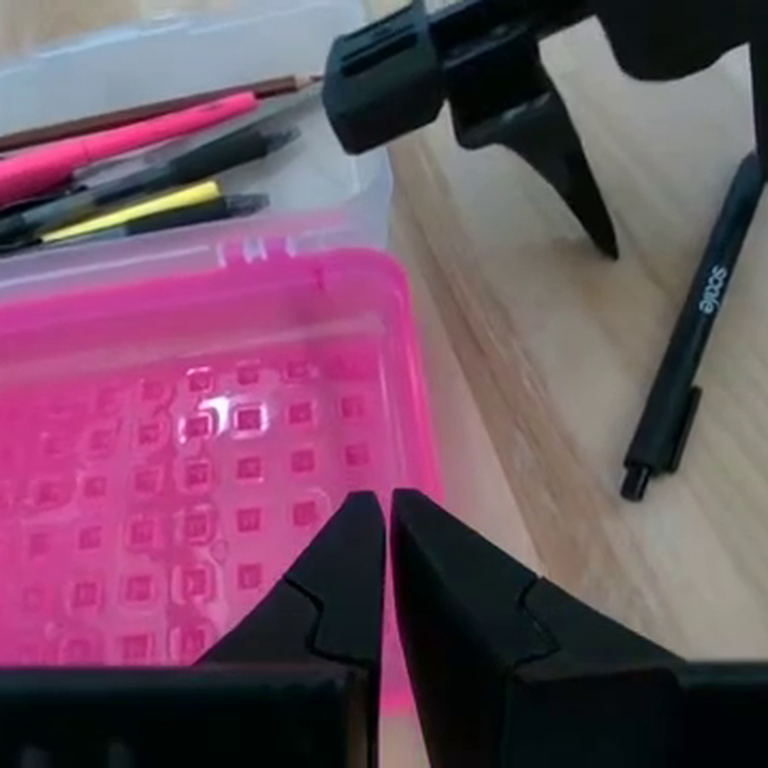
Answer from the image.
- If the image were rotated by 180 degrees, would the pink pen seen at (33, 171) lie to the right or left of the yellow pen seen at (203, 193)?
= right
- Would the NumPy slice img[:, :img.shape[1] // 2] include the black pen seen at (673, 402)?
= no
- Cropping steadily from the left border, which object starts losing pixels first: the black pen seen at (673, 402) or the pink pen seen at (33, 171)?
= the pink pen
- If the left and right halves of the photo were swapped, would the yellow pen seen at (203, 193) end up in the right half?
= yes
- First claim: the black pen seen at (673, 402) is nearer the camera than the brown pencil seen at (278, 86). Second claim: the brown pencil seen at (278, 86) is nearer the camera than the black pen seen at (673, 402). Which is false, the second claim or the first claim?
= the second claim
